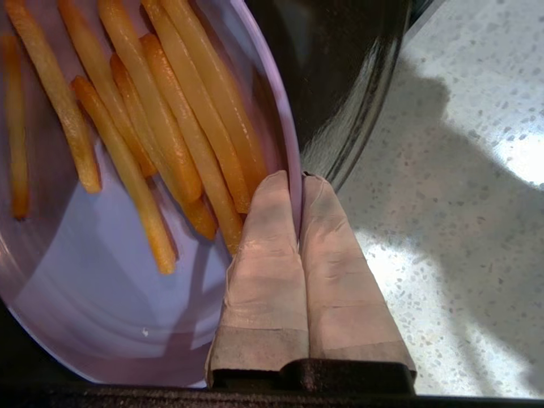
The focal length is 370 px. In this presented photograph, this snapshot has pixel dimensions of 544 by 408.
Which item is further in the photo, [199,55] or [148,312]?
[148,312]

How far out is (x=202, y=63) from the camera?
14.2 centimetres

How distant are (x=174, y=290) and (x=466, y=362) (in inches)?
6.91

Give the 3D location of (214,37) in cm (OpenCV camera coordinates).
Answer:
(-2.3, -6.5, 14.2)

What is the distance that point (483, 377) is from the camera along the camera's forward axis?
21.9 centimetres

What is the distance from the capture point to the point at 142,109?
159 millimetres

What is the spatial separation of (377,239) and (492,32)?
4.52 inches

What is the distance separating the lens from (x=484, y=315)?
0.678ft

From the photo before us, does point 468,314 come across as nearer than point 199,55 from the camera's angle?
No

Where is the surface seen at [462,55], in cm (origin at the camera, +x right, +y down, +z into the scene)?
(8.7, -6.9, 17.1)

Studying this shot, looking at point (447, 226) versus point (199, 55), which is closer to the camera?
point (199, 55)

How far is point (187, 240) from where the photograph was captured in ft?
0.580

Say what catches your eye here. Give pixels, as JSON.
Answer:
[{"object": "glass turntable", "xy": [348, 85]}]

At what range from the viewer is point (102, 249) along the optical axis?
0.200 m

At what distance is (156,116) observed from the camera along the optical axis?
0.152 metres

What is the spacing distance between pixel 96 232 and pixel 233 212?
0.316 feet

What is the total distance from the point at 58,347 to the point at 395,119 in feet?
0.678

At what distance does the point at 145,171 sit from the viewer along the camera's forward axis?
17.0 cm
